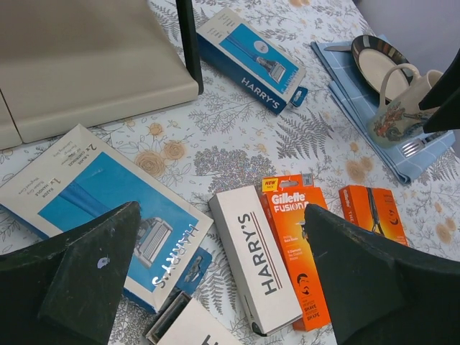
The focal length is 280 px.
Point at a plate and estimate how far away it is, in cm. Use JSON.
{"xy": [374, 55], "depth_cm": 69.1}
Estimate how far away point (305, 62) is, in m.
0.59
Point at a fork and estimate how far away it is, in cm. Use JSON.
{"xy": [412, 147], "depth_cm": 59.9}
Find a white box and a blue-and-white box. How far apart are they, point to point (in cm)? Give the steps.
White box: at (266, 290), depth ≈ 31.7 cm
Blue-and-white box: at (232, 47), depth ≈ 46.4 cm
Gap across the image ≈ 34.4 cm
Depth gap = 46.4 - 31.7 = 14.7 cm
Distance = √(gap across the image² + depth gap²) = √(34.4² + 14.7²) = 37.4 cm
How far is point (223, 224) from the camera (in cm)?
33.9
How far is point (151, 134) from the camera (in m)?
0.38
